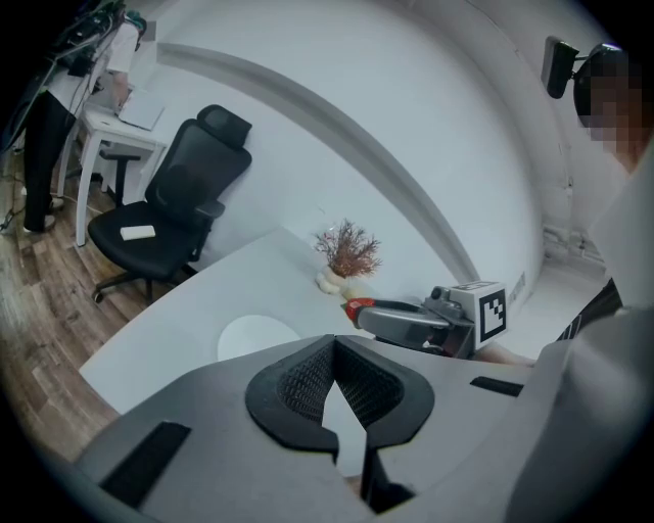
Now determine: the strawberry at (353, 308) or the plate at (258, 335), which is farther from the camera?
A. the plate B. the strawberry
A
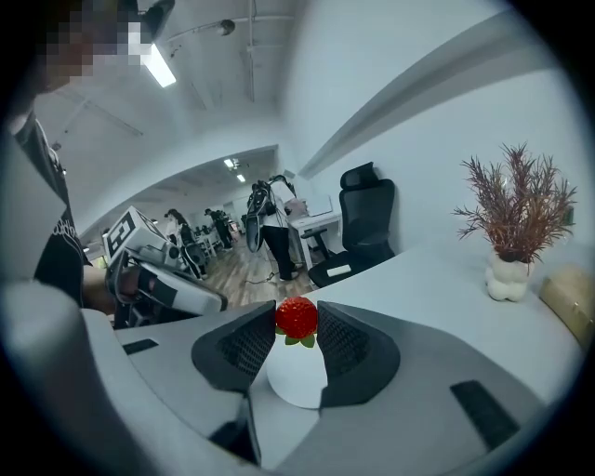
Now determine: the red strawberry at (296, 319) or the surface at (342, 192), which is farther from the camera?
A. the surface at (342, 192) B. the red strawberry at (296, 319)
A
